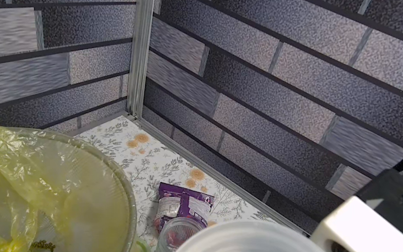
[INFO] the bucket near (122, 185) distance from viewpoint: 0.320 m
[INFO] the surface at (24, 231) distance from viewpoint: 0.345 m
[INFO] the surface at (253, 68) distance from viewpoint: 0.708 m
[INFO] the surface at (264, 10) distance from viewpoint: 0.655 m
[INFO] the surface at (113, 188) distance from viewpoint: 0.325 m
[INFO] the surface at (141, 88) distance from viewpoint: 0.937 m
